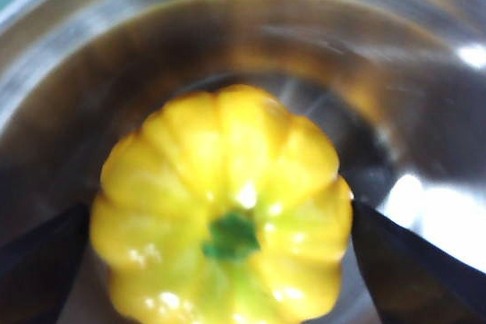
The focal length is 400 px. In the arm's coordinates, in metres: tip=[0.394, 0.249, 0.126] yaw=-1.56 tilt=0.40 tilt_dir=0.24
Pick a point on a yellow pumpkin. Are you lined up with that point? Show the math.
Yellow pumpkin: pixel (221, 174)
Going straight down, the gripper lands at: (222, 215)
Offset right in the image ≈ 0.001 m
Offset up in the image ≈ 0.016 m
Image right, in the arm's axes = (cos(yaw), sin(yaw)) = (cos(-1.56), sin(-1.56)) = (0.011, -1.000)
Image up, in the arm's axes = (-sin(yaw), cos(yaw)) = (1.000, 0.011)
Move = offset right × image right + offset up × image up = 0.001 × (0.011, -1.000) + 0.016 × (1.000, 0.011) = (0.016, -0.001) m
Target = tip + move = (0.394, 0.249) + (0.016, -0.001) = (0.410, 0.248) m
Distance to move = √(0.016² + (-0.001)²) = 0.016 m
Lined up (within 0.02 m)? 0.016 < 0.02, so yes
